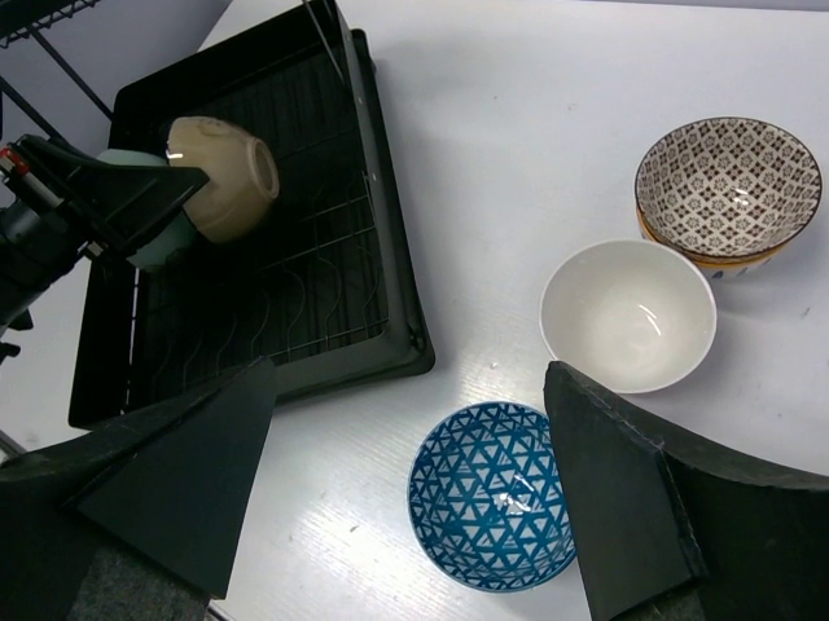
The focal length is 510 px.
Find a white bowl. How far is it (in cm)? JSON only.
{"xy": [628, 309], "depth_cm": 39.9}
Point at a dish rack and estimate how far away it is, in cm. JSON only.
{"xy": [315, 294], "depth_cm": 48.2}
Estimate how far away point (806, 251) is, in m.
0.39
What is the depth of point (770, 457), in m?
0.34
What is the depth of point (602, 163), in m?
0.47
